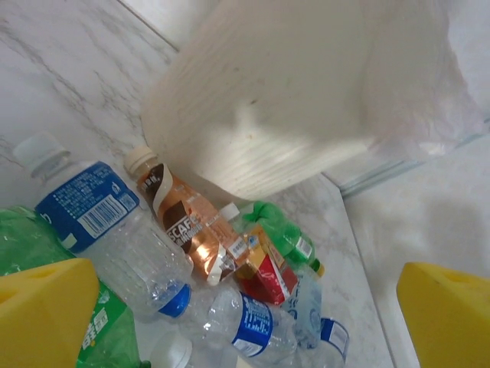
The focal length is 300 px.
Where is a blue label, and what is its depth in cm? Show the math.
Position in the image: (82, 210)
Edges: (69, 181), (108, 230)
Apparent span = √((108 - 69)² + (230 - 181)²) = 63 px
Real span ≈ 4.4 cm
Depth = focal length · real span / apparent span = 300 · 4.4 / 63 = 21.0 cm
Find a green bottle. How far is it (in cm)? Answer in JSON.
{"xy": [293, 244], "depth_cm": 42.1}
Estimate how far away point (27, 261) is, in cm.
17.2
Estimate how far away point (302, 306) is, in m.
0.36
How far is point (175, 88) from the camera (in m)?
0.33
